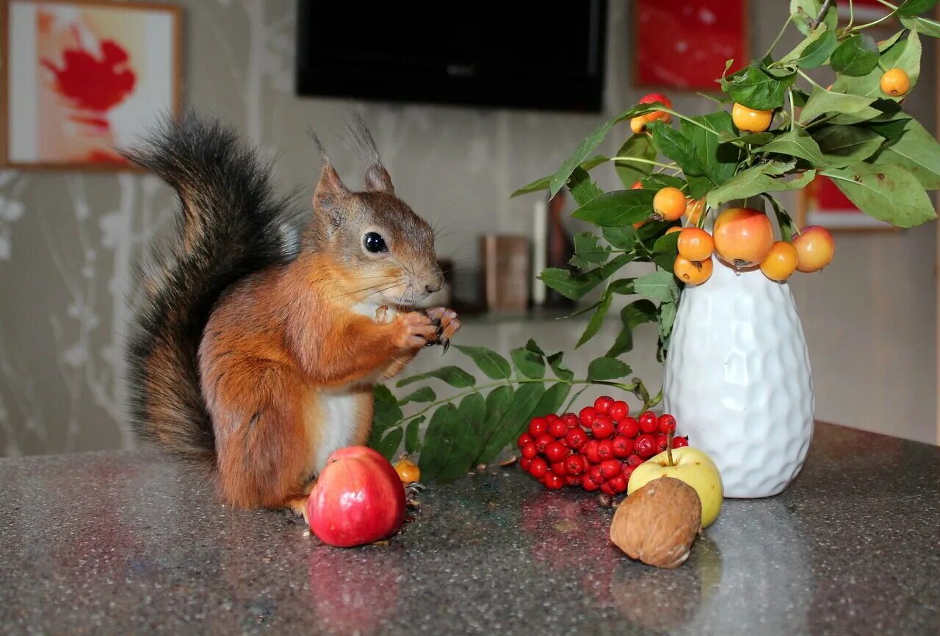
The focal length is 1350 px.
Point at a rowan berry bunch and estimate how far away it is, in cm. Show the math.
Location: (595, 446)
Edges: (522, 457), (687, 438)
Size in pixels = sqrt((687 - 522)^2 + (457 - 438)^2) = 166 px
True size: about 8.4 cm
Depth = focal length * true size / size in pixels = 1350 * 8.4 / 166 = 68.3 cm
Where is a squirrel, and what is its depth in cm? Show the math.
Location: (272, 312)
Edges: (250, 507), (315, 137)
Size in pixels = sqrt((315 - 250)^2 + (507 - 137)^2) = 376 px
True size: about 18.7 cm
Depth = focal length * true size / size in pixels = 1350 * 18.7 / 376 = 67.1 cm
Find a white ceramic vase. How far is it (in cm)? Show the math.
Location: (742, 379)
Edges: (720, 261), (761, 495)
Size in pixels = sqrt((761 - 720)^2 + (495 - 261)^2) = 238 px
True size: about 11.9 cm
Depth = focal length * true size / size in pixels = 1350 * 11.9 / 238 = 67.5 cm
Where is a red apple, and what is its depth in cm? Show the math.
Location: (356, 498)
Edges: (328, 542), (382, 457)
Size in pixels = sqrt((382 - 328)^2 + (542 - 457)^2) = 101 px
True size: about 4.5 cm
Depth = focal length * true size / size in pixels = 1350 * 4.5 / 101 = 60.1 cm
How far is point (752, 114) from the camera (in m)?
0.636
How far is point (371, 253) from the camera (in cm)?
66.7
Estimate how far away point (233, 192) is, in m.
0.696
